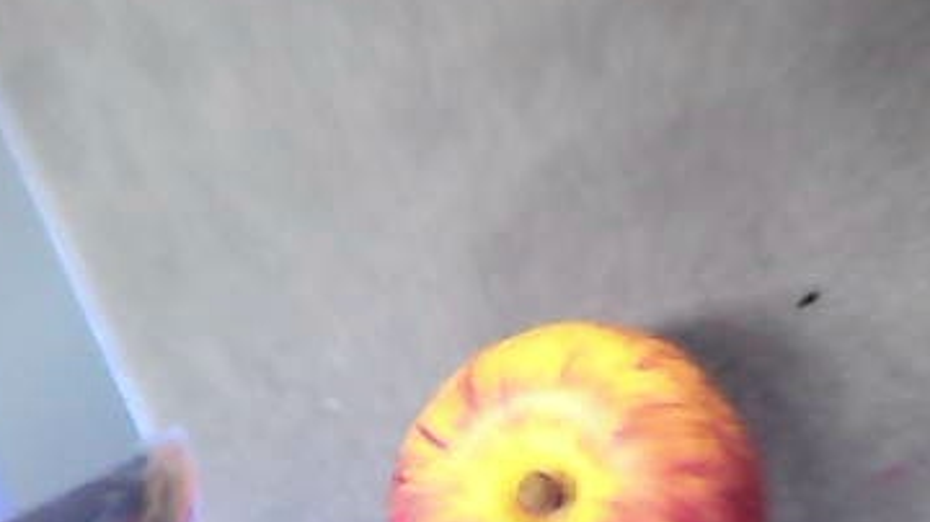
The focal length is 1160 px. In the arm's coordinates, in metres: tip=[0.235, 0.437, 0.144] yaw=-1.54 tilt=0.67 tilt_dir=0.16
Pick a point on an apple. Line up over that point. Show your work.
Apple: at (577, 507)
Where the gripper would land: (638, 515)
Offset right in the image ≈ -0.011 m
Offset up in the image ≈ 0.001 m
Image right, in the arm's axes = (cos(yaw), sin(yaw)) = (cos(-1.54), sin(-1.54)) = (0.031, -1.000)
Image up, in the arm's axes = (-sin(yaw), cos(yaw)) = (1.000, 0.031)
Move = offset right · image right + offset up · image up = -0.011 · (0.031, -1.000) + 0.001 · (1.000, 0.031) = (0.001, 0.011) m
Target = tip + move = (0.235, 0.437) + (0.001, 0.011) = (0.236, 0.448) m
Length of the move = √(0.001² + 0.011²) = 0.011 m
Lined up to begin with (within 0.02 m)? 0.011 < 0.02, so yes
